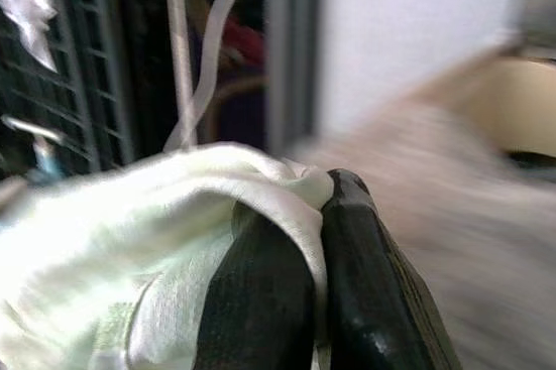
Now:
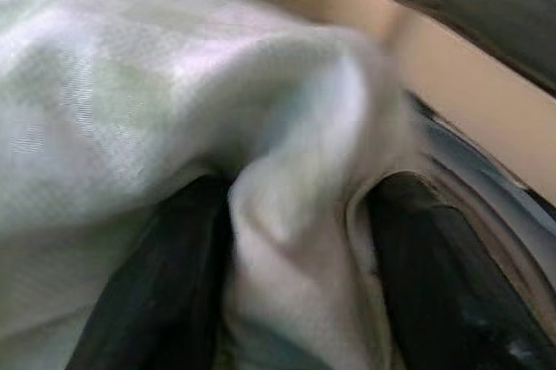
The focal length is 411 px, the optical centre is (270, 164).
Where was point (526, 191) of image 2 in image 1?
out of view
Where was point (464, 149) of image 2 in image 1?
out of view
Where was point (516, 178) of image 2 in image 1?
out of view
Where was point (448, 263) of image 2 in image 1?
on the gripper
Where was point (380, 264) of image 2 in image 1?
on the gripper
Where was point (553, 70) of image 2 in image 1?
out of view
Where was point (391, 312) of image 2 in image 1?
on the gripper
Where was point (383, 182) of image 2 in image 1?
on the gripper
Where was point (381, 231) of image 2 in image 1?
on the gripper
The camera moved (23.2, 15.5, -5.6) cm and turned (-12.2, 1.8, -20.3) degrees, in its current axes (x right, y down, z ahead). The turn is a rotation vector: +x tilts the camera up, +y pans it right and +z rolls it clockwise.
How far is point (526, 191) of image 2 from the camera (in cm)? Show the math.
Same point in image 1: out of view, so can't triangulate
Depth: about 33.7 cm
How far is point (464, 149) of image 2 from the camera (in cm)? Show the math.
Same point in image 1: out of view, so can't triangulate
Depth: about 37.1 cm
